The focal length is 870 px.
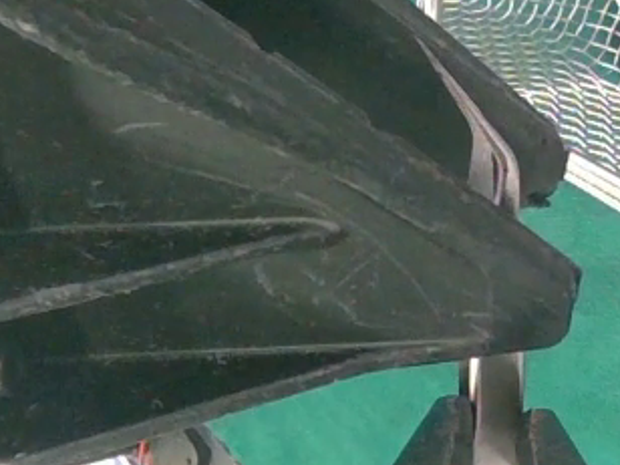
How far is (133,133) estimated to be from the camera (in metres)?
0.098

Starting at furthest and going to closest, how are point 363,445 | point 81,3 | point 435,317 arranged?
1. point 363,445
2. point 435,317
3. point 81,3

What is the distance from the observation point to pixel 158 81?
88mm

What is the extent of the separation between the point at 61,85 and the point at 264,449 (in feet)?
1.385

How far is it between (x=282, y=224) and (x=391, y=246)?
13 millimetres

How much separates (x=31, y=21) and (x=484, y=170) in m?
0.072

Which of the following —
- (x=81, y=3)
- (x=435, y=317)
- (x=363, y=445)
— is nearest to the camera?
(x=81, y=3)

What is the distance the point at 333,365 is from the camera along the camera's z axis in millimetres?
115

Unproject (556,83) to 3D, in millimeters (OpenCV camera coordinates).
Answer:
(69, -42, 241)

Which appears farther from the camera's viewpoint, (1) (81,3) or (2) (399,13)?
(2) (399,13)

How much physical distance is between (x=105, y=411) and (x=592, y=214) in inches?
7.83

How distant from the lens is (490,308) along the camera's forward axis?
0.112 meters

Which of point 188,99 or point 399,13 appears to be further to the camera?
point 399,13

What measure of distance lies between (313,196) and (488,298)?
27 mm

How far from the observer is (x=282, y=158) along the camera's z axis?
0.098 m

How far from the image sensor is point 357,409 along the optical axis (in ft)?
1.346

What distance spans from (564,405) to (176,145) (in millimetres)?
232

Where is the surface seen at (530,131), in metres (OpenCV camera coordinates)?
(0.034, -0.016, 0.134)

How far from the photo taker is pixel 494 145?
0.436ft

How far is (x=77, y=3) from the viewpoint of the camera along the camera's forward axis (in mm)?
85

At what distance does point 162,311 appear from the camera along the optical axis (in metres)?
0.113

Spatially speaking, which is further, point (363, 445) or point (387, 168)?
point (363, 445)

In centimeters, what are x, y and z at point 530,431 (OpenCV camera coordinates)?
(3.2, 2.9, 12.1)
